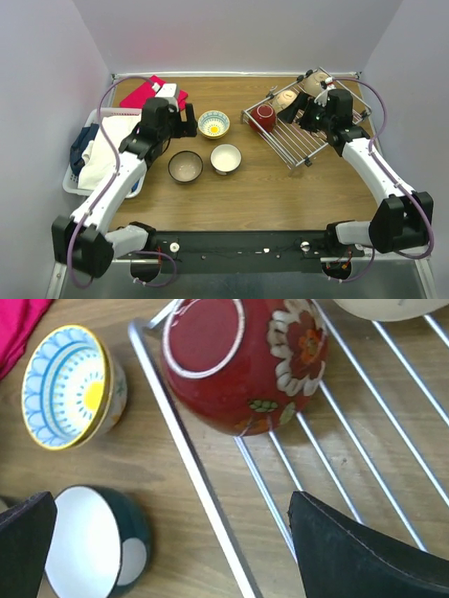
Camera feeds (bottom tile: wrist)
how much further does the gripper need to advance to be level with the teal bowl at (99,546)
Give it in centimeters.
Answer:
9.3 cm
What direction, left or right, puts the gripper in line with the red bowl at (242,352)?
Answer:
right
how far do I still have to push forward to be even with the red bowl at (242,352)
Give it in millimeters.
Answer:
113 mm
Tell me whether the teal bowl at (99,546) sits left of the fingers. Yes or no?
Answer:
yes
